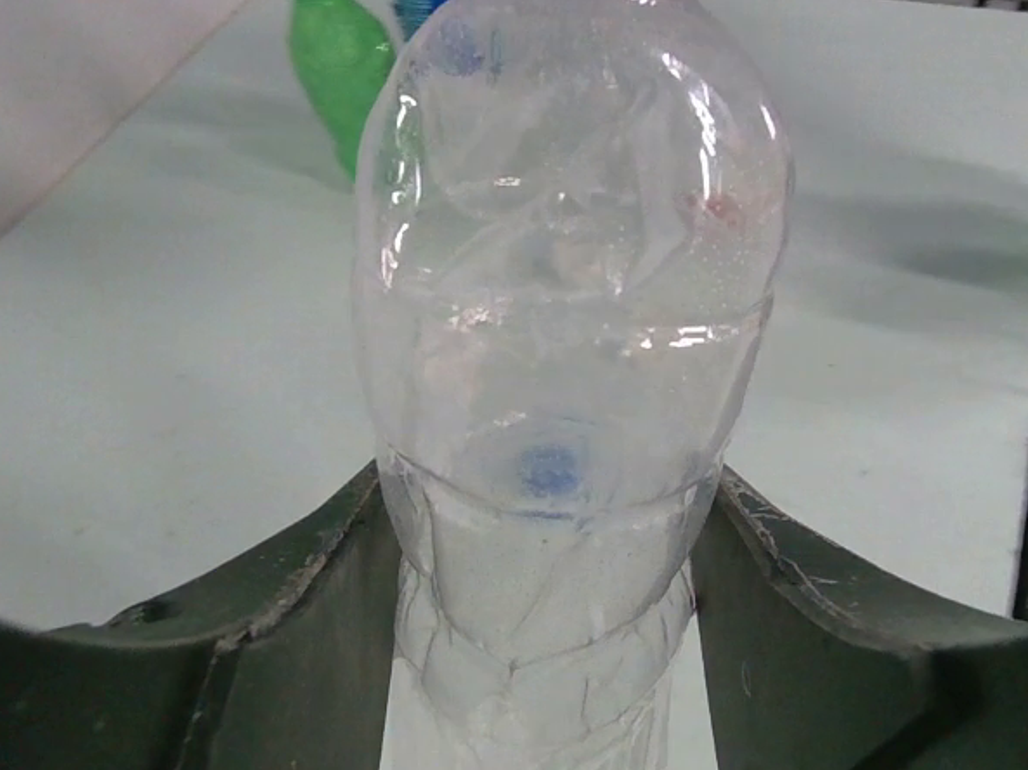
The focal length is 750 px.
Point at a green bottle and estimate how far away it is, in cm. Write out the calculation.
Position in the image: (340, 49)
Endpoints: (299, 77), (387, 33)
Size in the image = sqrt((387 - 299)^2 + (77 - 33)^2) = 98 px
Real size: about 5.9 cm
Depth = focal length * real size / size in the image = 750 * 5.9 / 98 = 45.2 cm
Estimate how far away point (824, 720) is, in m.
0.075
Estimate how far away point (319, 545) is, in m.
0.096
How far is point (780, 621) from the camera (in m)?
0.088
